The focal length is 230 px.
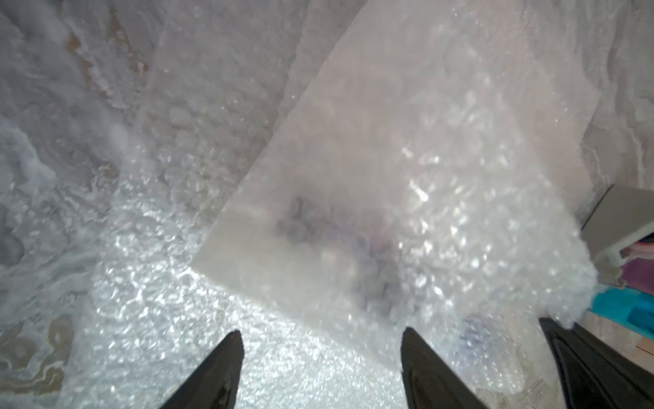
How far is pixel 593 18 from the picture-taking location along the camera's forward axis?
20.6cm

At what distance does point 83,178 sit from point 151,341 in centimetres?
9.4

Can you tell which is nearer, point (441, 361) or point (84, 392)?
point (441, 361)

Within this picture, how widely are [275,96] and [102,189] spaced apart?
0.099 m

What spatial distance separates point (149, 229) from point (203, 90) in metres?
0.076

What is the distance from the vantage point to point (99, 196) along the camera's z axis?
115 millimetres

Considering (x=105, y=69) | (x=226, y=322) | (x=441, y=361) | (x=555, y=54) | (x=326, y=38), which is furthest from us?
(x=555, y=54)

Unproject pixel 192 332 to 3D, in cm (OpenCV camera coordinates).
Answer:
(-8.2, 7.4, 14.7)

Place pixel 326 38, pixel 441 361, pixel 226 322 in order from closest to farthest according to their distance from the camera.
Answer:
pixel 441 361 < pixel 326 38 < pixel 226 322

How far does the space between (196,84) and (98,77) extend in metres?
0.040

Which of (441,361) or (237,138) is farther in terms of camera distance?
(237,138)

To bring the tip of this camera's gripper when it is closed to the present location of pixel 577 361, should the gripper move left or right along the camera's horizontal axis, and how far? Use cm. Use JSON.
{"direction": "right", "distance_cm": 17.7}

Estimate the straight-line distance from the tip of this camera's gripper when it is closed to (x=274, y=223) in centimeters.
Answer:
7.5

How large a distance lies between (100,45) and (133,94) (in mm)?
20

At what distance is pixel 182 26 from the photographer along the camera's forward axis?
11.0cm

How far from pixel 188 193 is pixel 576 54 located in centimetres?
34.2

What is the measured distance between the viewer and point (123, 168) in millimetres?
115

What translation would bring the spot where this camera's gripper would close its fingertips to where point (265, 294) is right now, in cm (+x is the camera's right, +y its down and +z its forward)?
(-3.8, 0.5, 6.3)

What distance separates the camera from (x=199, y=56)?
0.378 feet

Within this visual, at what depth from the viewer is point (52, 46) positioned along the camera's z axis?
97 mm

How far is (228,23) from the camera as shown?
0.116m

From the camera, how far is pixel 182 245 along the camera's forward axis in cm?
13.3

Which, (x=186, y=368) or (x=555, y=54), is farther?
(x=555, y=54)

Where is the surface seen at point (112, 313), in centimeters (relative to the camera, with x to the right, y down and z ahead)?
(-11.8, 5.5, 12.9)

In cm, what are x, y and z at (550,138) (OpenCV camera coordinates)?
(22.7, -6.5, 22.5)

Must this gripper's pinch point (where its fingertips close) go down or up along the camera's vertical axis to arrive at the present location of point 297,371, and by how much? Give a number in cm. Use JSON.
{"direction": "down", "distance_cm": 7.1}

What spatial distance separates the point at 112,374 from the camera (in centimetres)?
13.6
